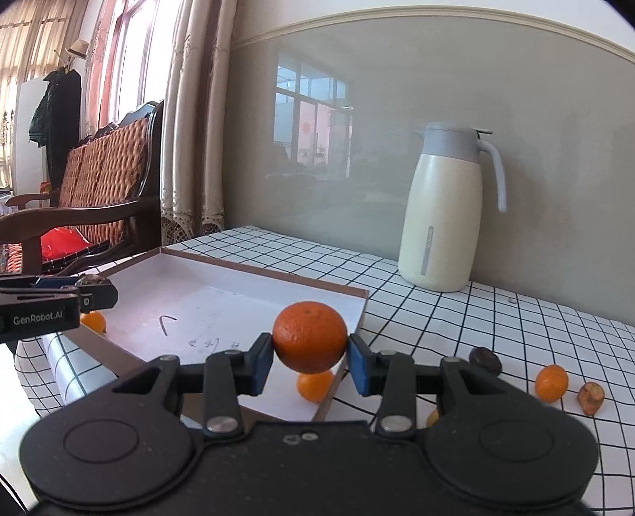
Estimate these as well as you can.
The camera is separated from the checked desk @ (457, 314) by 38.7 cm.
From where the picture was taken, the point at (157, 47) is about 103.8 cm away.
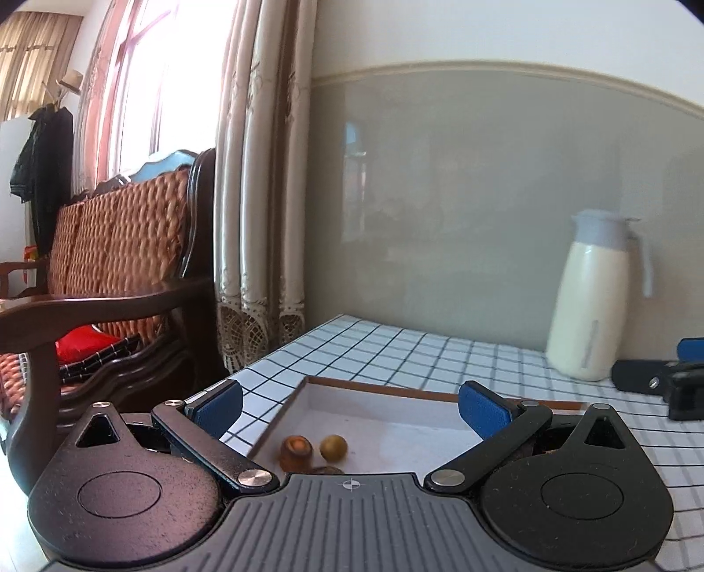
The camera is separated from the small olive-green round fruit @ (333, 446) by 27.4 cm.
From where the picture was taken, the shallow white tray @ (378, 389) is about 34.0 cm away.
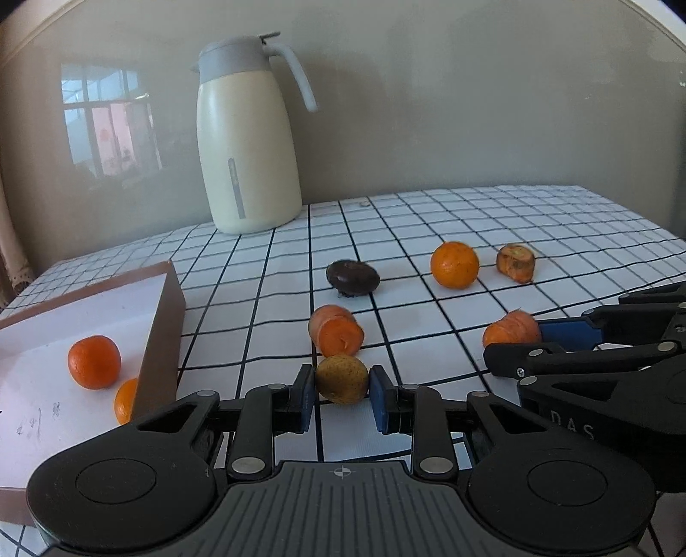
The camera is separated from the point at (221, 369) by 19.6 cm.
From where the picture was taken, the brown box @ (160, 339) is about 17.6 cm away.
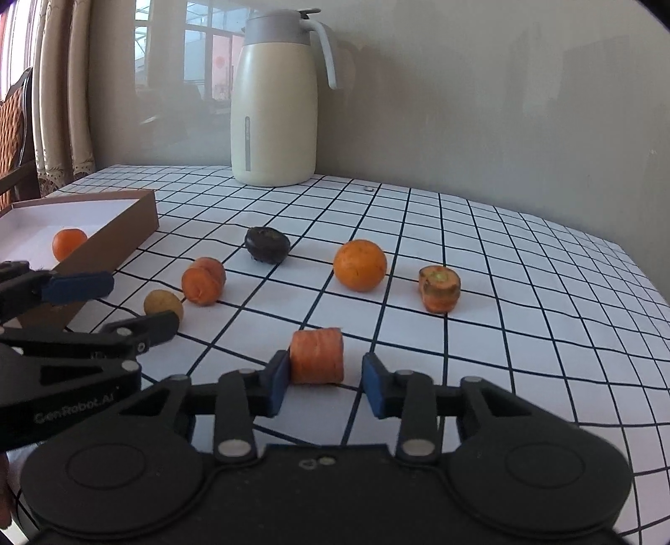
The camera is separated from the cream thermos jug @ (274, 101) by 36.3 cm.
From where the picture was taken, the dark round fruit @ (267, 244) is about 25.1 cm away.
